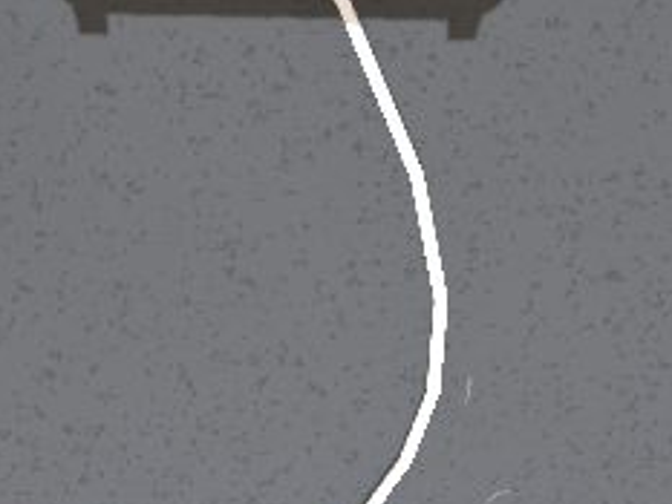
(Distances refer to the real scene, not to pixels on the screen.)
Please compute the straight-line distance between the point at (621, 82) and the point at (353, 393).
9.9 centimeters

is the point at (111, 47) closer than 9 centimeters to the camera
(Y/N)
N

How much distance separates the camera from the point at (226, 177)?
22.6 centimeters

